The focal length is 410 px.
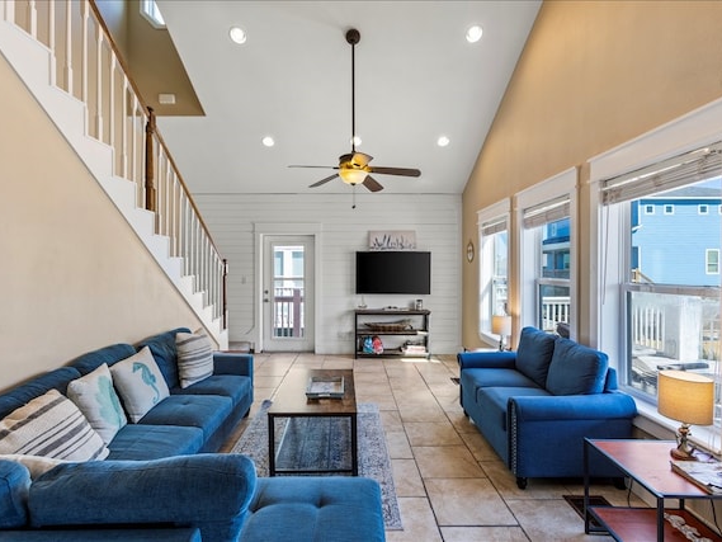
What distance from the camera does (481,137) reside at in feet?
18.5

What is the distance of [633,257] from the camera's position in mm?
3024

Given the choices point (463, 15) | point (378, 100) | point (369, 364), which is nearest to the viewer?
point (463, 15)

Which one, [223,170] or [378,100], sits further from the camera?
[223,170]

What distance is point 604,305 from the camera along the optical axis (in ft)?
10.4

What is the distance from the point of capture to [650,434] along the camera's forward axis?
8.41 ft

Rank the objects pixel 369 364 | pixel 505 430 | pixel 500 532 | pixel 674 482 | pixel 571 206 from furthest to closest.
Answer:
pixel 369 364 → pixel 571 206 → pixel 505 430 → pixel 500 532 → pixel 674 482

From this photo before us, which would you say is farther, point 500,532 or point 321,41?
point 321,41

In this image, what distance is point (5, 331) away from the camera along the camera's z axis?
2112 millimetres

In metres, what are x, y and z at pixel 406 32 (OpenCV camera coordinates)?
(0.48, -2.52, 4.34)

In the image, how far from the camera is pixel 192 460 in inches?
47.6

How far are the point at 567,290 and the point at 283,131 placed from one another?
3999 millimetres

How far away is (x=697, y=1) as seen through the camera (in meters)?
2.26

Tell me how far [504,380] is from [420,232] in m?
3.64

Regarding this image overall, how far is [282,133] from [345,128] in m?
0.88

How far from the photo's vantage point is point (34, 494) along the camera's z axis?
113 cm

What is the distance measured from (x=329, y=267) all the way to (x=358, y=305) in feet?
2.63

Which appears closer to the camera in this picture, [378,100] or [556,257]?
[556,257]

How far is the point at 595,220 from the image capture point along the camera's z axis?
3190mm

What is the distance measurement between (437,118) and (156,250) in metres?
3.76

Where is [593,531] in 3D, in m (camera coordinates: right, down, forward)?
(1.26, 1.41, 2.25)

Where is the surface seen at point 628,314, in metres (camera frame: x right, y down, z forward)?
(1.99, 0.32, 3.09)

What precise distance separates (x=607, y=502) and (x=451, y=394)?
219cm
